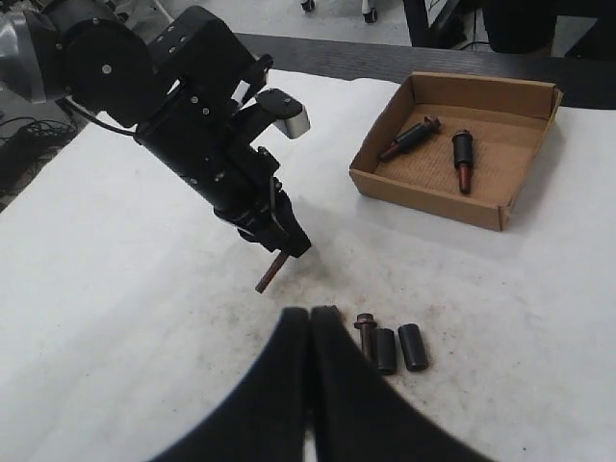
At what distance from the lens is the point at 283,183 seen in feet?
1.840

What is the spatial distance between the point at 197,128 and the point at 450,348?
10.48 inches

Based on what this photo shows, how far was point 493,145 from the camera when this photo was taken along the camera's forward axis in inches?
19.12

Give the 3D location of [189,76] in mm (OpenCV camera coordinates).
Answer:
(-88, -97, 348)

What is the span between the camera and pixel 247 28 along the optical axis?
7.468 ft

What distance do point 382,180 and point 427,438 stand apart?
403 mm

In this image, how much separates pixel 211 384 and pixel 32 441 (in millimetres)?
199

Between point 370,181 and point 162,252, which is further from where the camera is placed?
point 162,252

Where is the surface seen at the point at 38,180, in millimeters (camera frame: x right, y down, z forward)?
(-429, -45, 753)

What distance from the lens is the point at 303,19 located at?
7.039 ft

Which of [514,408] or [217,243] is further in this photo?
[217,243]

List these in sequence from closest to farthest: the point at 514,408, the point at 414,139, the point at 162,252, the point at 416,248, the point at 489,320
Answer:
the point at 514,408, the point at 489,320, the point at 416,248, the point at 414,139, the point at 162,252

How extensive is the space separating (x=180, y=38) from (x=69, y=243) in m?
0.402

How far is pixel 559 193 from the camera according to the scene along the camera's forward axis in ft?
1.413

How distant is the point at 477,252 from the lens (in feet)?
1.393

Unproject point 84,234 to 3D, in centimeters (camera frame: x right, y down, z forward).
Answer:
(-29.9, 3.4, 63.3)

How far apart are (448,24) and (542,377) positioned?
1.530m

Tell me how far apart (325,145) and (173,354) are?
289 mm

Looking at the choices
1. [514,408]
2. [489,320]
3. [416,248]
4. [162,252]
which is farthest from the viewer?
[162,252]

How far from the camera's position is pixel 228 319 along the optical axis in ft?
1.554

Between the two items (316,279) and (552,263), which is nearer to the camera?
(552,263)

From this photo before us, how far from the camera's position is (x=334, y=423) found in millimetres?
69

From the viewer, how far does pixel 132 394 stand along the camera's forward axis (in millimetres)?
462
